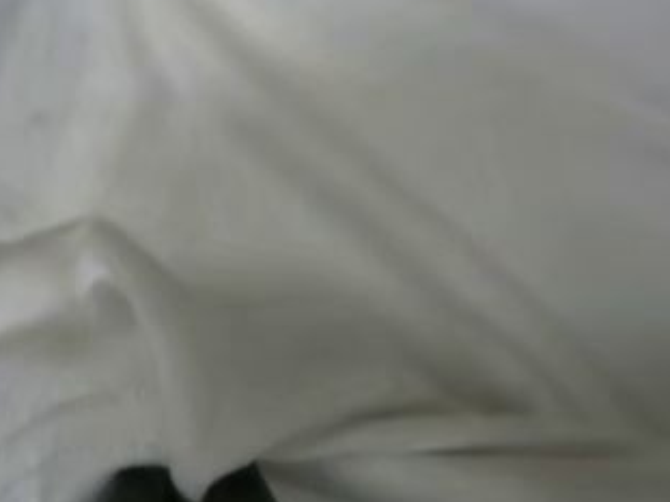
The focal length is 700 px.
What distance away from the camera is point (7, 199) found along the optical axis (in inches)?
8.17

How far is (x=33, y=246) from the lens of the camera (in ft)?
0.675

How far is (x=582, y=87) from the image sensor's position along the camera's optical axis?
224 mm

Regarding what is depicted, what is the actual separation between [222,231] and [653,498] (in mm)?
142

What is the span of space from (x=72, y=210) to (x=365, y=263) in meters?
0.092

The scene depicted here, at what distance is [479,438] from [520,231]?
0.202 feet

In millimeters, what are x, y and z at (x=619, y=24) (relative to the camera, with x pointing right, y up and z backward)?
(83, 68, -225)

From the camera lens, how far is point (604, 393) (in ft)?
0.734

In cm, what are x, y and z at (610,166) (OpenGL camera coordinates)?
(8.0, 2.5, -22.5)

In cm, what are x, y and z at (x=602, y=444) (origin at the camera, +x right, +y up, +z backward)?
(7.5, -5.5, -22.1)

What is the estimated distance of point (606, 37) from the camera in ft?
0.736

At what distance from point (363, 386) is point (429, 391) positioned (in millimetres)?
20

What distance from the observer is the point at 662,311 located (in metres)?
0.226

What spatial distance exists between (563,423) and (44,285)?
158 millimetres

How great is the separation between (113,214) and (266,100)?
0.059 metres

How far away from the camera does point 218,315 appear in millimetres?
208

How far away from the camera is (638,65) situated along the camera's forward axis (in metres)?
0.225

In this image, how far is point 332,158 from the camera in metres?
0.217
